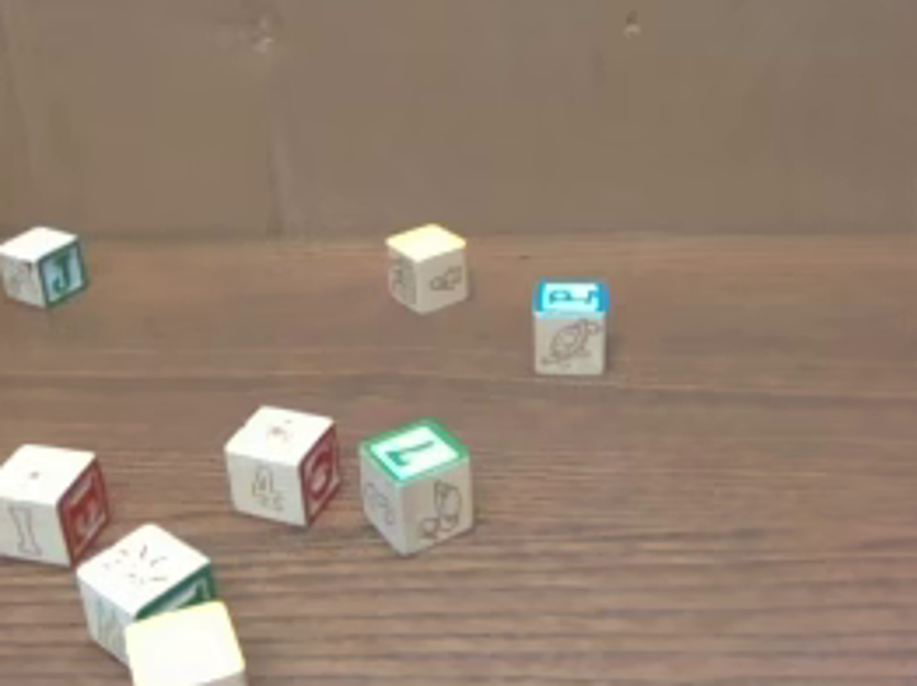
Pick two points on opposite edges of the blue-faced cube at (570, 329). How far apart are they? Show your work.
Real size ≈ 3.9 cm
Edges: (570, 281), (570, 372)
Size in the image = 372 − 281 = 91 px
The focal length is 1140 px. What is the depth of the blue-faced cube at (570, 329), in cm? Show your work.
Depth = focal length × real size ÷ size in the image = 1140 × 3.9 ÷ 91 = 48.9 cm
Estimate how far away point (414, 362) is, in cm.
51.1
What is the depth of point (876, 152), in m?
0.58
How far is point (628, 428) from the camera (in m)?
0.45
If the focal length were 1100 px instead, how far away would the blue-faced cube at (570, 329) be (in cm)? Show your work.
Depth = focal length × real size ÷ size in the image = 1100 × 3.9 ÷ 91 = 47.1 cm
